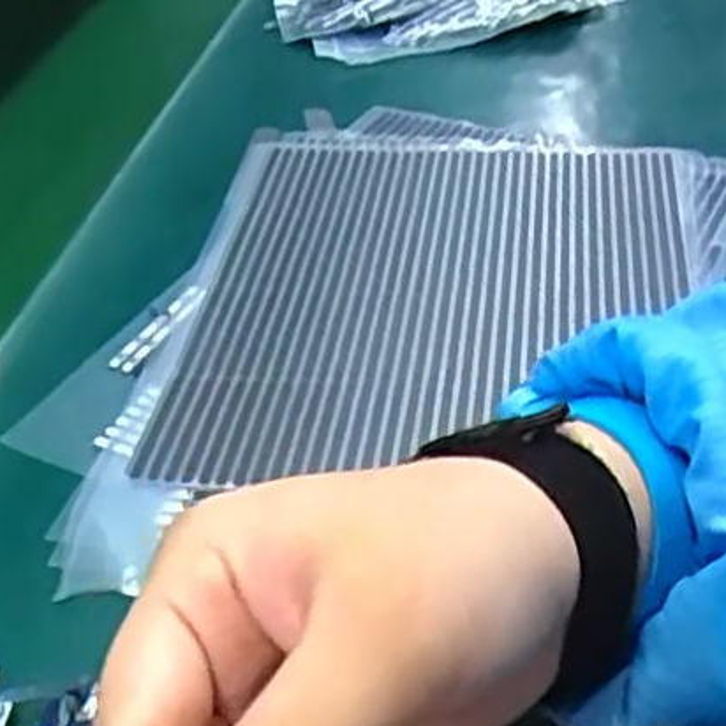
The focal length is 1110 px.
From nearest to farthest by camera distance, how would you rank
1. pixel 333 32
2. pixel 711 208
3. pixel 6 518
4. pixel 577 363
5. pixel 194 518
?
pixel 194 518, pixel 577 363, pixel 6 518, pixel 711 208, pixel 333 32

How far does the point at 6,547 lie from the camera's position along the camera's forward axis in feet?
1.332

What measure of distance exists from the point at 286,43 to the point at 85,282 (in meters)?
0.291

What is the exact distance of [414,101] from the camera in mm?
666

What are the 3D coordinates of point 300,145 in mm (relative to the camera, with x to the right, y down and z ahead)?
(-35, -123, 623)

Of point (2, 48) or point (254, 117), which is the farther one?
point (2, 48)

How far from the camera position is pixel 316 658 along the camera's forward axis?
0.209 metres

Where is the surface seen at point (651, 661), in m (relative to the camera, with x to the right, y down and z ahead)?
(0.069, 0.072, 0.269)

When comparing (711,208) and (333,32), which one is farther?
(333,32)

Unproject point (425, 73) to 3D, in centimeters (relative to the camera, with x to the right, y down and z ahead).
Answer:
(4.0, -18.5, 69.7)

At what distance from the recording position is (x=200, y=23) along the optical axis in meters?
0.966

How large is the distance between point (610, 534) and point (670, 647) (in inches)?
1.19

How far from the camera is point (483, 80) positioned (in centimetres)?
69.5

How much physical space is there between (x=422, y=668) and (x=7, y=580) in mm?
225

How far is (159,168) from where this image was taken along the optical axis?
60.6 centimetres

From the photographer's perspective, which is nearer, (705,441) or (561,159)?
(705,441)

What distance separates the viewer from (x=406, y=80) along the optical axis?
69.4 centimetres

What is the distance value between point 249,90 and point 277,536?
0.494 metres

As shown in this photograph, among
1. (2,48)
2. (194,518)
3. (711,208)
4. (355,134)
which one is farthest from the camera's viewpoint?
(2,48)

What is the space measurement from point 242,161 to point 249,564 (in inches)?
16.19

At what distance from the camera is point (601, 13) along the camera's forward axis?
0.741 meters

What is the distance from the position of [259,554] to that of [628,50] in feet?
1.825

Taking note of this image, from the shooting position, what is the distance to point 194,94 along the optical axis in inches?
26.66
